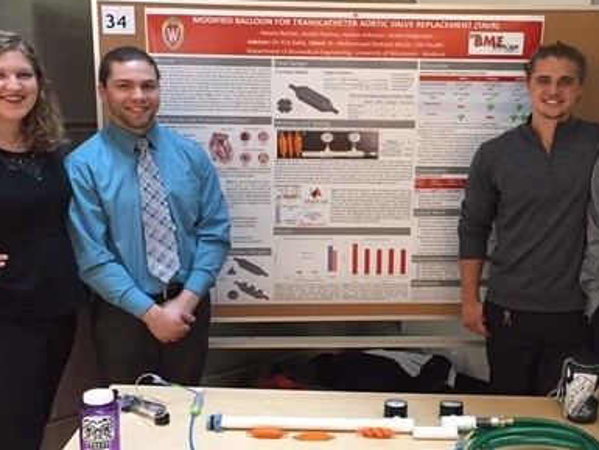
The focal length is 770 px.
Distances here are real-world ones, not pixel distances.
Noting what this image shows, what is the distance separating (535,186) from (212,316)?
1.23 m

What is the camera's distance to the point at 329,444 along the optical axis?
1.69 m

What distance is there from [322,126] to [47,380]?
1.22 metres

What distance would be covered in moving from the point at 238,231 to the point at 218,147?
304 mm

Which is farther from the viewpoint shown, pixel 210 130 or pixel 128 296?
pixel 210 130

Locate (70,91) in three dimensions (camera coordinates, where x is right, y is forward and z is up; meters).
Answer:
(-0.82, 2.83, 0.48)

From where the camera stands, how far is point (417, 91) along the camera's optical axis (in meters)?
2.68

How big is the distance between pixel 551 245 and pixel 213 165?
1143mm

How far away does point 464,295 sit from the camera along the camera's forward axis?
261cm

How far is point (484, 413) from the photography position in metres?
1.84

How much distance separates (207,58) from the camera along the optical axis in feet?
8.65

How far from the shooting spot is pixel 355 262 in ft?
9.13

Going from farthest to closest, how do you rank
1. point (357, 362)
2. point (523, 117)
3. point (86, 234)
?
point (357, 362) → point (523, 117) → point (86, 234)

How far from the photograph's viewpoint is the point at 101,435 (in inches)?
60.5

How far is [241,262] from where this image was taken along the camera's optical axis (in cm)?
277

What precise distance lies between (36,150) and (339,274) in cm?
112

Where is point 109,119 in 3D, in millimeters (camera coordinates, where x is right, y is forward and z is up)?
(-636, 2633, 353)

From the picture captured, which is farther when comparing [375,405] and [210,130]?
[210,130]

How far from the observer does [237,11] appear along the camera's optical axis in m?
2.63

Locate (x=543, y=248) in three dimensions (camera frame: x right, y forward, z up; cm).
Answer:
(74, 232, -7)

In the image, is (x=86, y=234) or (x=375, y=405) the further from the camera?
(x=86, y=234)

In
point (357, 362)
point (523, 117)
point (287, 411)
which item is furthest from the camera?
point (357, 362)

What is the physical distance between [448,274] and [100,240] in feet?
4.09
